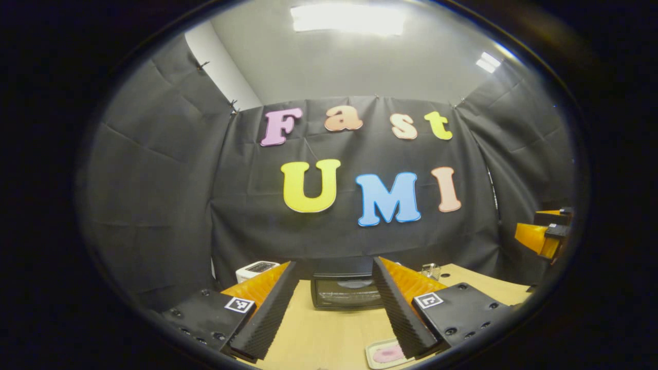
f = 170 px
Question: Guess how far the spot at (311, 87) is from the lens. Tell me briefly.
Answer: Looks like 2.081 m.

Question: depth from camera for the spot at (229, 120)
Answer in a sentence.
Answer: I'd estimate 1.182 m.

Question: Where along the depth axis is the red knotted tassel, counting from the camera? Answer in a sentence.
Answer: I don't see any red knotted tassel in this image.

